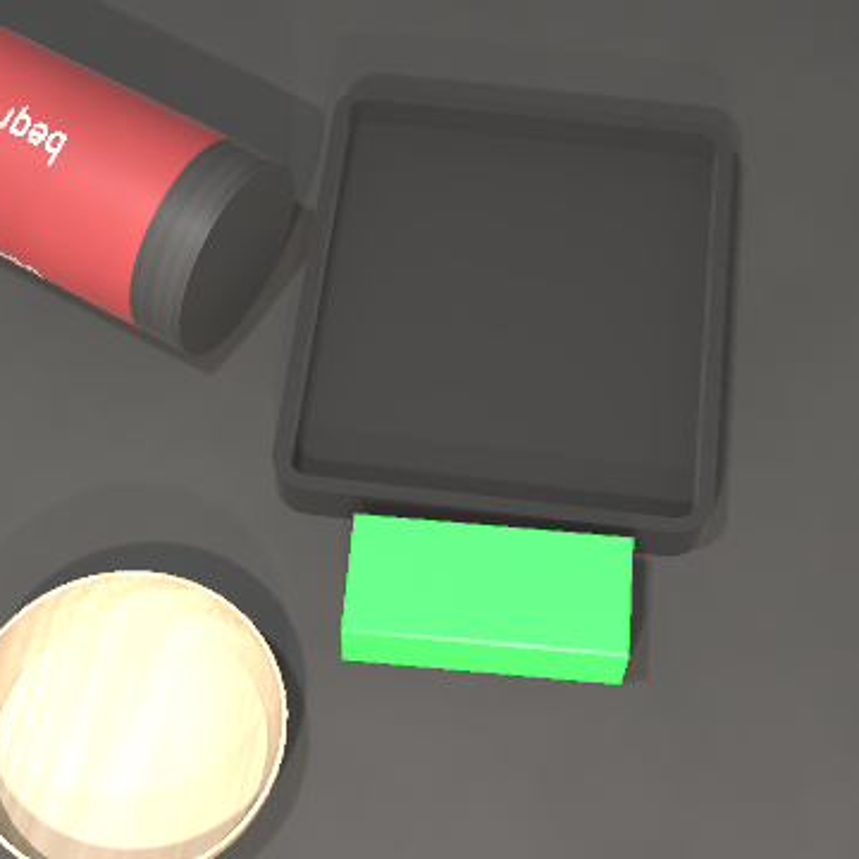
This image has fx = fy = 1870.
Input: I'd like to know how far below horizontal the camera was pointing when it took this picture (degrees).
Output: roughly 62°
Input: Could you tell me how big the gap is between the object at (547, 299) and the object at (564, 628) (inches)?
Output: roughly 0.2 inches
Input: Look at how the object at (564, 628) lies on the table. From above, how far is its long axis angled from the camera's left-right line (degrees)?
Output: roughly 5°
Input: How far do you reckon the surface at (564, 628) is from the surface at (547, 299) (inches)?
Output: roughly 4.1 inches
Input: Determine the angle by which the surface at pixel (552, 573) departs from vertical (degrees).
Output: roughly 90°
